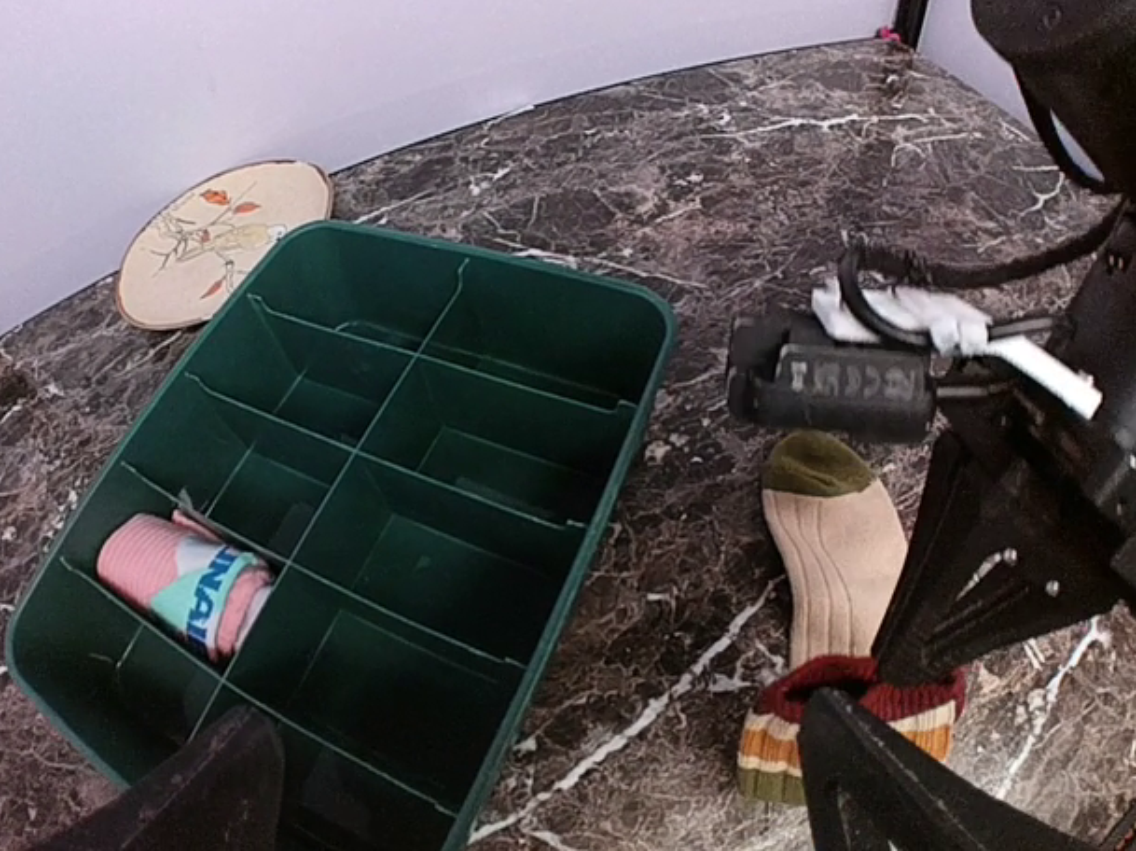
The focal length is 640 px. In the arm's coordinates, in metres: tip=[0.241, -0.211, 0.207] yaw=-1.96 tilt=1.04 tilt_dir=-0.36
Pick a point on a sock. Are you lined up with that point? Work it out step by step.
Sock: pixel (834, 525)
Going straight down, the gripper lands at: (569, 784)
Offset right in the image: about 0.142 m
Offset up in the image: about 0.113 m
Image right, in the arm's axes = (cos(yaw), sin(yaw)) = (cos(-1.96), sin(-1.96)) = (-0.379, -0.925)
Image up, in the arm's axes = (-sin(yaw), cos(yaw)) = (0.925, -0.379)
Move = offset right * image right + offset up * image up = 0.142 * (-0.379, -0.925) + 0.113 * (0.925, -0.379) = (0.051, -0.174) m
Goal = tip + move = (0.241, -0.211) + (0.051, -0.174) = (0.292, -0.385) m
Length of the move = sqrt(0.051^2 + (-0.174)^2) = 0.181 m
Lined up (within 0.02 m)? 0.181 >= 0.02, so no
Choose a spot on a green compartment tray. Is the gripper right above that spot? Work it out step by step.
Green compartment tray: pixel (403, 420)
Going straight down, the gripper lands at: (569, 784)
Offset right in the image: about -0.076 m
Offset up in the image: about 0.171 m
Image right, in the arm's axes = (cos(yaw), sin(yaw)) = (cos(-1.96), sin(-1.96)) = (-0.379, -0.925)
Image up, in the arm's axes = (-sin(yaw), cos(yaw)) = (0.925, -0.379)
Move = offset right * image right + offset up * image up = -0.076 * (-0.379, -0.925) + 0.171 * (0.925, -0.379) = (0.187, 0.005) m
Goal = tip + move = (0.241, -0.211) + (0.187, 0.005) = (0.428, -0.206) m
Length of the move = sqrt(0.187^2 + 0.005^2) = 0.187 m
Lined up (within 0.02 m)? 0.187 >= 0.02, so no
